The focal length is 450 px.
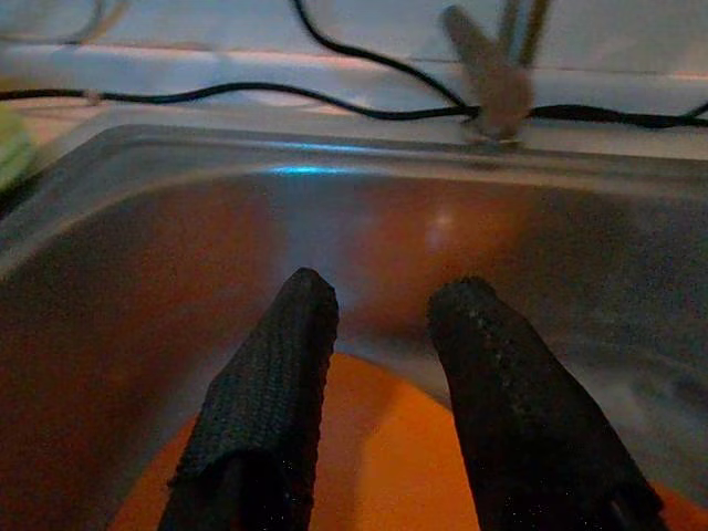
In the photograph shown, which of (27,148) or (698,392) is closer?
(27,148)

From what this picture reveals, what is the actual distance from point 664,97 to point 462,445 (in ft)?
1.231

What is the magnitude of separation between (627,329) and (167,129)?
36.5 centimetres

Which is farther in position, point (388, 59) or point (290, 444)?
point (388, 59)

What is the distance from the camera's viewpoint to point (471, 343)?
78 millimetres

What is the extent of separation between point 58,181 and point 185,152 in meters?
0.073

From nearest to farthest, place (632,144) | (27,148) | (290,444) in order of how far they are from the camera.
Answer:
1. (290,444)
2. (27,148)
3. (632,144)

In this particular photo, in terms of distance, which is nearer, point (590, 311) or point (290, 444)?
point (290, 444)

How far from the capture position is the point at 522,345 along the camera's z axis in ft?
0.235

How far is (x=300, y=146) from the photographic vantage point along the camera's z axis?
0.974 ft

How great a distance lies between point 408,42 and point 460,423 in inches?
12.13

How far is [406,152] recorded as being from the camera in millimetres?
298

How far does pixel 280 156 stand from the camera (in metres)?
0.291

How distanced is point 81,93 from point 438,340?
366mm

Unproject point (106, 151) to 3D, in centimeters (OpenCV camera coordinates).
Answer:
(-15.3, -7.0, 27.7)

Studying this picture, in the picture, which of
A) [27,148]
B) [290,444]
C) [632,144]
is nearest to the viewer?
[290,444]

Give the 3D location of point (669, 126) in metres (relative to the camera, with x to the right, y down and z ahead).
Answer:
(0.244, -0.104, 0.338)

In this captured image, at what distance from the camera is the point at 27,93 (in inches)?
13.23

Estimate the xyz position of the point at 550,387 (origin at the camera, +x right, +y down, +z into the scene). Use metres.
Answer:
(0.029, 0.018, 0.064)

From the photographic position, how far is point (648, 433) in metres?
0.323

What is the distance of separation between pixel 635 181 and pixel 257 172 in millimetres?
244

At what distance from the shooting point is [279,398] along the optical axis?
0.063 m

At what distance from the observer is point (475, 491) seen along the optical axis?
7.2 centimetres
